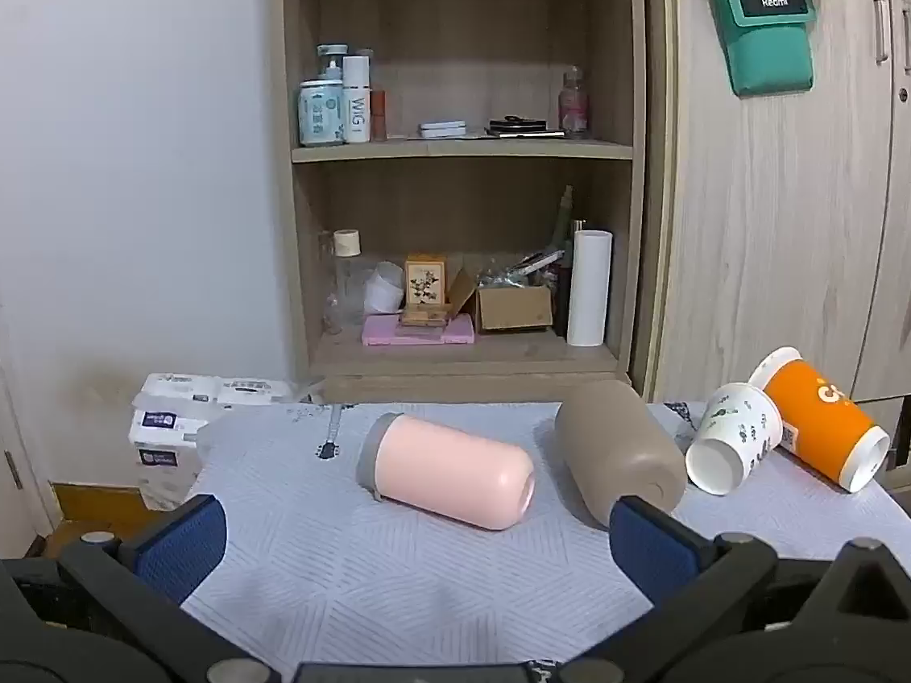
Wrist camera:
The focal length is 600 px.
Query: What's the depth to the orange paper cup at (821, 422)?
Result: 16.3 inches
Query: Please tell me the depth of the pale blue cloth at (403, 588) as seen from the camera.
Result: 13.7 inches
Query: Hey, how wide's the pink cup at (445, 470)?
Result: 2.4 inches
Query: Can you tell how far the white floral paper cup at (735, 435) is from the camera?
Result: 15.8 inches
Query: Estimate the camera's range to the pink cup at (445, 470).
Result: 15.4 inches
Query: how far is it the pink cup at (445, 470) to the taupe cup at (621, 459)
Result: 4.6 inches
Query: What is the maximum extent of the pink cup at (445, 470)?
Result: 4.8 inches
